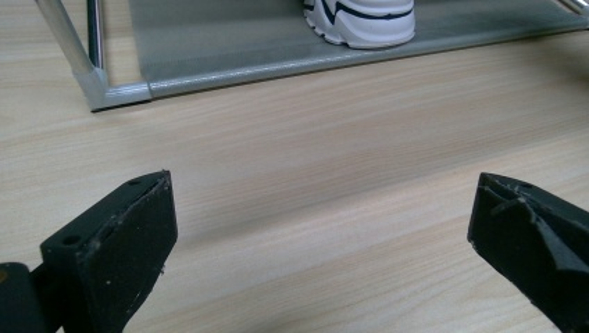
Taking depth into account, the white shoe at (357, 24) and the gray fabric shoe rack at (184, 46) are 5 inches apart.
